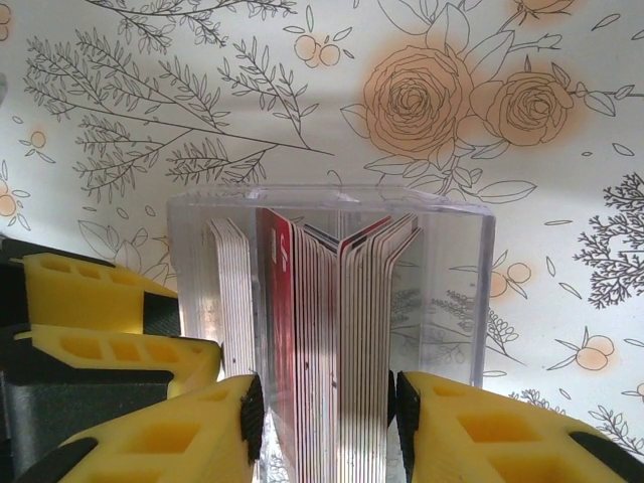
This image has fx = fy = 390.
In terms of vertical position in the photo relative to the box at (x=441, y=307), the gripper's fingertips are further down.
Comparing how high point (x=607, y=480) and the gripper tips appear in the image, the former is lower.
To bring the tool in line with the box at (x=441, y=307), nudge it right.
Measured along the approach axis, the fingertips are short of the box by 5.7 cm.
